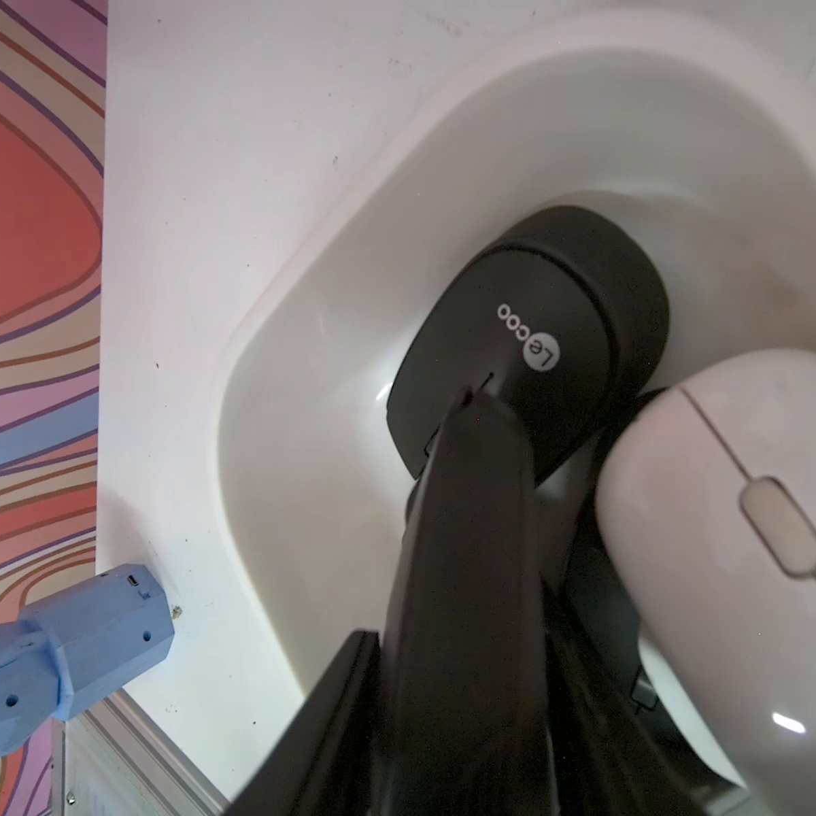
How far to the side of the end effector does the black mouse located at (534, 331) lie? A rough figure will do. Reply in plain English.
The lateral shift required before the jaws line up with the black mouse located at (534, 331) is 2 cm to the right.
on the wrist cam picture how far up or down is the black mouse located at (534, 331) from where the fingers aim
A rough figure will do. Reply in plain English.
Aligning the fingers with the black mouse located at (534, 331), as seen in the wrist camera, takes a vertical move of 5 cm up.
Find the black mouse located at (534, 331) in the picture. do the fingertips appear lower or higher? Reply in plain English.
In the picture, the fingertips appear lower than the black mouse located at (534, 331).
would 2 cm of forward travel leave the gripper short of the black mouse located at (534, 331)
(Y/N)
Y
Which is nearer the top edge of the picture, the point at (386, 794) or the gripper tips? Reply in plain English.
The gripper tips are closer to the top edge than the point at (386, 794).
